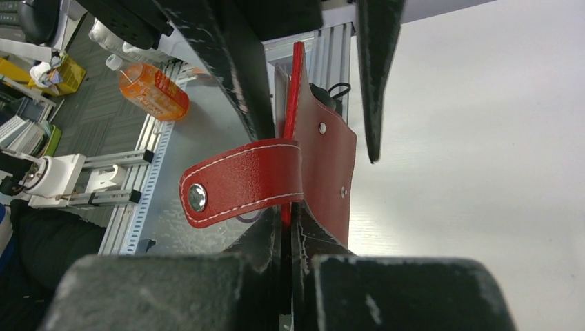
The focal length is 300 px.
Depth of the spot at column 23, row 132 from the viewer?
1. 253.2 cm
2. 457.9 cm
1

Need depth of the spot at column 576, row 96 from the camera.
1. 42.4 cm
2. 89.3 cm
1

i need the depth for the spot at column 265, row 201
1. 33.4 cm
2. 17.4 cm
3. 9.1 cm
3

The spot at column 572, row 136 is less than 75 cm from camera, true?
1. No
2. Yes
2

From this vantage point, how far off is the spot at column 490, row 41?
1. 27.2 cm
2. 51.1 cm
2

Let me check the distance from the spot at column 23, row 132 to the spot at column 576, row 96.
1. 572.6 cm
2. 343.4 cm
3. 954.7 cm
2

